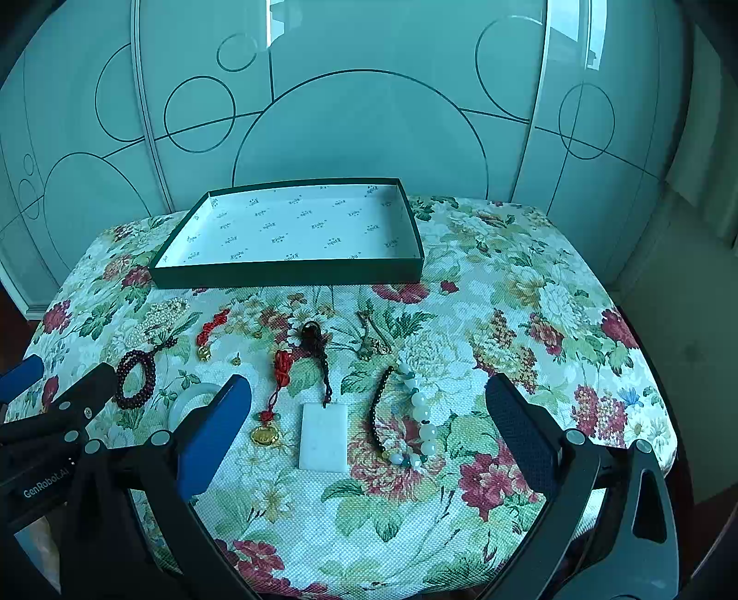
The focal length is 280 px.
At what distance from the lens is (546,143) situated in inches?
17.94

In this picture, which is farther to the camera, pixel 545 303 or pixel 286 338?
pixel 545 303

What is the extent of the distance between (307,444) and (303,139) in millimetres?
452

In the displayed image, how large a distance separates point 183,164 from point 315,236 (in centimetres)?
33.7

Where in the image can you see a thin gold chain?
(374, 342)

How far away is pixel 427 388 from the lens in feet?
0.740

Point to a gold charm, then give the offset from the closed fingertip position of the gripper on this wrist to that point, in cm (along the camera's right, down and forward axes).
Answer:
(265, 436), offset (-8.0, 6.9, 5.8)

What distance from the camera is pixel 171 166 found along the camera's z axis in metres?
0.414

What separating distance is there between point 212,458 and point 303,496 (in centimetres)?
12.5

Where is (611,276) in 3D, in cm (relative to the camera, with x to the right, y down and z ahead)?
(91.2, -8.2, 77.7)

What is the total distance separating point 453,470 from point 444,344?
11.7 centimetres

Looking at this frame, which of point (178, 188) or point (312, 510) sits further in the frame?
point (178, 188)

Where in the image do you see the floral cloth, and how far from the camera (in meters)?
(531, 300), 0.301 meters

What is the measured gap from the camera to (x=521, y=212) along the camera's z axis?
0.456 m

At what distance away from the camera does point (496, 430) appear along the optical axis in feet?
0.645

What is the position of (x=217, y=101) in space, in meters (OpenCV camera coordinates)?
(-0.259, -0.335, 0.346)

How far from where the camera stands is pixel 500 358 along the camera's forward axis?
9.67 inches

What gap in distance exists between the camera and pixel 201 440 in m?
0.067

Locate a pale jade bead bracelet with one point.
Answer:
(418, 416)

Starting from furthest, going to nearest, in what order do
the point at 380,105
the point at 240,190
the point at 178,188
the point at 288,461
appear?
1. the point at 178,188
2. the point at 240,190
3. the point at 380,105
4. the point at 288,461

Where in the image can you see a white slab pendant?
(323, 436)

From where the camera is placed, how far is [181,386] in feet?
0.699
